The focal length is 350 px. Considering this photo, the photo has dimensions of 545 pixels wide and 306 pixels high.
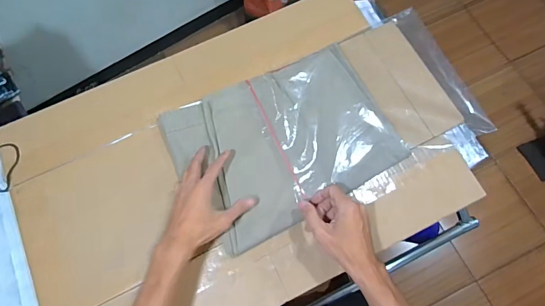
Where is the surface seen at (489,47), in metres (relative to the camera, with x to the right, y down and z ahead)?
(1.130, -0.550, 1.823)

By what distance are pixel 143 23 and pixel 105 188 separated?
140.6 cm

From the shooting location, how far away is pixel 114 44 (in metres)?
1.77

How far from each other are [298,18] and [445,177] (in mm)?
399

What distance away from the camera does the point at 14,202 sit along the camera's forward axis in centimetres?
61.1

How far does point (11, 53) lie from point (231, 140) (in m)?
1.41

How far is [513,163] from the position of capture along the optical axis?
5.313 ft

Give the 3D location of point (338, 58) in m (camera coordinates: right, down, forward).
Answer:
(0.123, -0.178, 0.656)

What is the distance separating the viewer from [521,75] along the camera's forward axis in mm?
1767

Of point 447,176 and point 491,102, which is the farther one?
point 491,102

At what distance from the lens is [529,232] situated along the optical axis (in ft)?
5.04

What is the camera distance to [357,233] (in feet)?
1.66

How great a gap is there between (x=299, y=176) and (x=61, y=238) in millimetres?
423

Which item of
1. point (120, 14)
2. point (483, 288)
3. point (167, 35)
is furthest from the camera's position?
point (167, 35)

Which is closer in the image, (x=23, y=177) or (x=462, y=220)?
(x=23, y=177)

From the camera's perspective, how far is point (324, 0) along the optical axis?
2.285 feet

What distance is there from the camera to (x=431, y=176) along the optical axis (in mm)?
617

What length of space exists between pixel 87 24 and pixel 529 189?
7.106 feet

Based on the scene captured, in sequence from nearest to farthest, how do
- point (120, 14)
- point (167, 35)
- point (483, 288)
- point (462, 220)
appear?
point (462, 220)
point (483, 288)
point (120, 14)
point (167, 35)

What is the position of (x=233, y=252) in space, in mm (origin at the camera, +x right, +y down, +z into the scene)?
(-64, 163, 572)

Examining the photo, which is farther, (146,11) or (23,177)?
(146,11)

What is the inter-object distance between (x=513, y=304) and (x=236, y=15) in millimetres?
1859

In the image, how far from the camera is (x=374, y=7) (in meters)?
0.73
